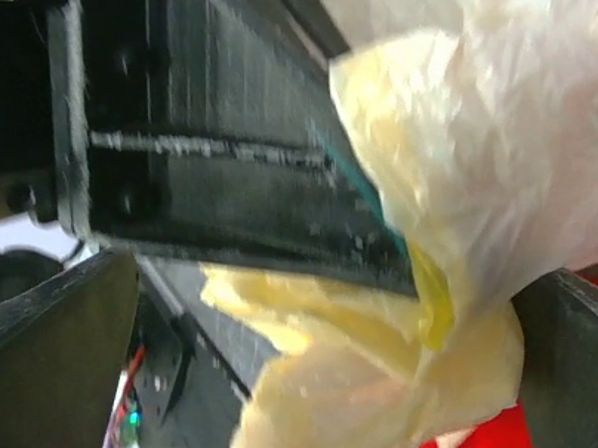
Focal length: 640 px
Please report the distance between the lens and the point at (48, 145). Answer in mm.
The point at (48, 145) sits about 138 millimetres away.
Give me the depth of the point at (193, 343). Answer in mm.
Maybe 475 millimetres.
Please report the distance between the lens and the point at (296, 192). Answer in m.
The depth is 0.13 metres.
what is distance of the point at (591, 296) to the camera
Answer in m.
Close to 0.11 metres.
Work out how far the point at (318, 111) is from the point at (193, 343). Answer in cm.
Close to 38 centimetres.
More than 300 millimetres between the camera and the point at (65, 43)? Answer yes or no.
no
